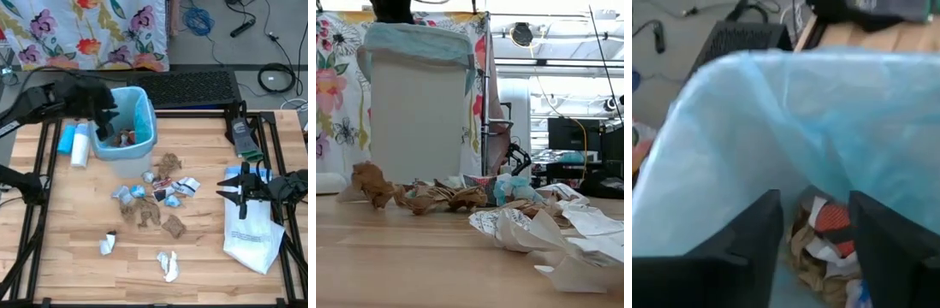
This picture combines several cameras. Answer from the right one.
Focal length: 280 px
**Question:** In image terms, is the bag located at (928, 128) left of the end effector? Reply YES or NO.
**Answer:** NO.

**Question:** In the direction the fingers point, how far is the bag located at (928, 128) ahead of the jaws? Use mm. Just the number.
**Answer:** 79

